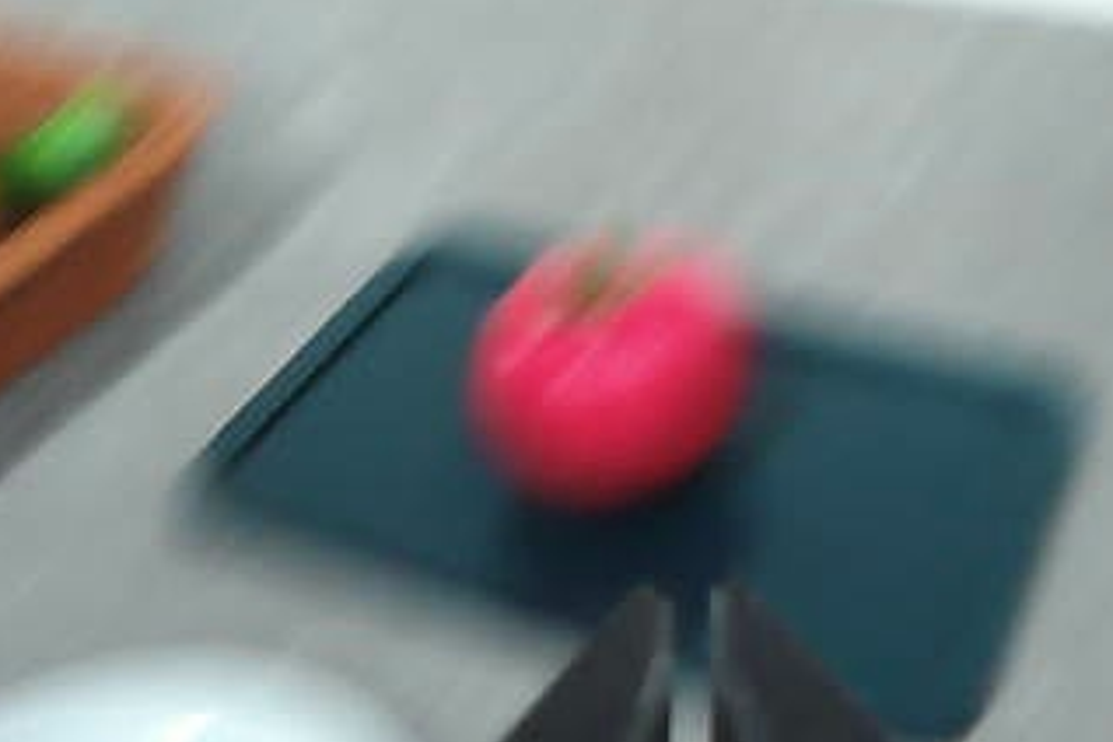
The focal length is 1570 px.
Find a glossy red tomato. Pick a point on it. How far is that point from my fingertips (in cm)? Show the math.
Where the fingertips would meet: pixel (695, 640), depth ~ 12.3 cm
Glossy red tomato: pixel (610, 362), depth ~ 46.4 cm
Ahead = object depth - fingertip depth = 46.4 - 12.3 = 34.1 cm
Right of the fingertips ~ -2.2 cm
Down from the fingertips ~ 0.0 cm
Total distance = sqrt(ahead**2 + right**2 + down**2) = sqrt(34.1**2 + (-2.2)**2 + 0.0**2) = 34.2 cm
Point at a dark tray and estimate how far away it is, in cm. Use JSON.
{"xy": [883, 491], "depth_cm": 49.8}
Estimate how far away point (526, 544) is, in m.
0.49
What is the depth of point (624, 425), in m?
0.47
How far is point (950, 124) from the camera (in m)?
0.67
